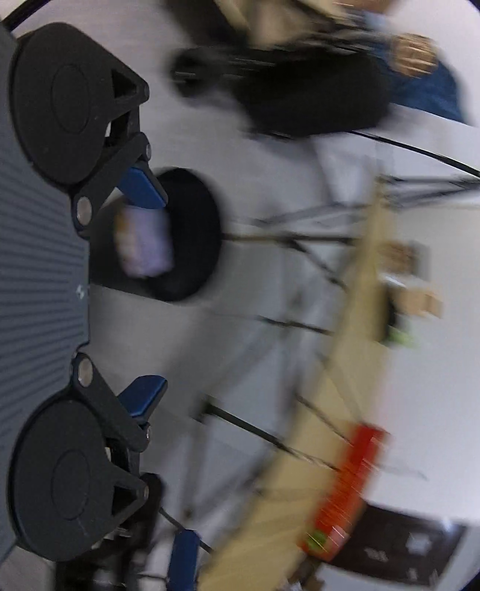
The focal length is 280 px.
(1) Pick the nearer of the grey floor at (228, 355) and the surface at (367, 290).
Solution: The surface at (367, 290).
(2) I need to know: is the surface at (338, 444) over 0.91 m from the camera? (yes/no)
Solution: No.
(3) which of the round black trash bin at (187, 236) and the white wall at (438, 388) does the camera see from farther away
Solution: The white wall.
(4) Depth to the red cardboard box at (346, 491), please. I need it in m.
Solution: 0.428 m.
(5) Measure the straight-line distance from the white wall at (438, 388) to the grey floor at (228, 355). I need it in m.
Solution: 1.499 m.
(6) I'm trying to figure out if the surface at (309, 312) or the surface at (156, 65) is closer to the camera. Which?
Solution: The surface at (156, 65).
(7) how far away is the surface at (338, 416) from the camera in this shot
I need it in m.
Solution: 0.416 m.
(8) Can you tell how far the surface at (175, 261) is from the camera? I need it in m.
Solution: 0.542 m.
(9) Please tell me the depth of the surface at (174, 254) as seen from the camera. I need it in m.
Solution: 0.548 m.
